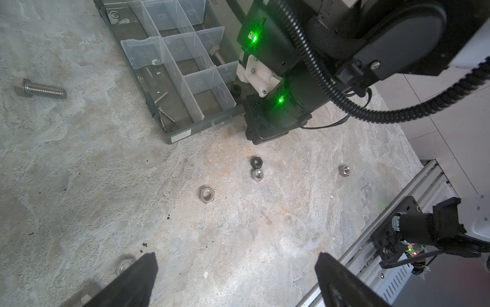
If you slide a sheet of paper down over the printed photo from its top edge, which of the black nut at [256, 162] or the thin screw at [58, 93] gets hidden first?
Answer:
the thin screw
If you slide a sheet of paper down over the printed photo from its top edge, which of the black nut at [256, 162] or the thin screw at [58, 93] gets hidden first?
Answer:
the thin screw
Cropping away the half of the image without the thin screw at [58, 93], which half would be kept, left or right?
Answer:
left
To shift the view from the thin screw at [58, 93] toward the silver nut at [206, 195], should the camera pan right or left?
Answer:
right
